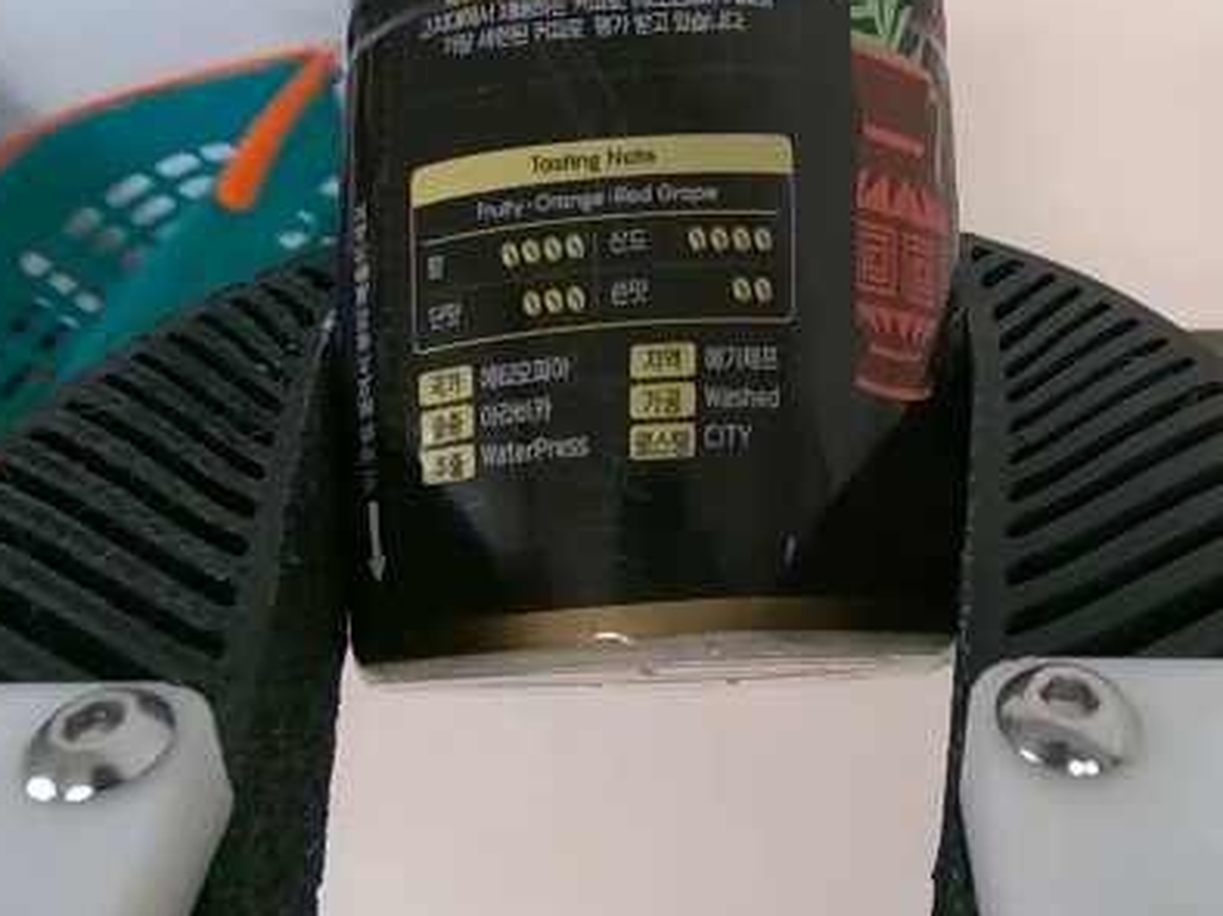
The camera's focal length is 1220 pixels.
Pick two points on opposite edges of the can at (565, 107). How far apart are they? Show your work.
Actual size ≈ 5.3 cm
Opposite edges: (349, 107), (948, 107)
Size in pixels = 948 - 349 = 599 px
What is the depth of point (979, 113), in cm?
42.2
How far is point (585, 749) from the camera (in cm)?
33.6
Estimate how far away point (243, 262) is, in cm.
53.8
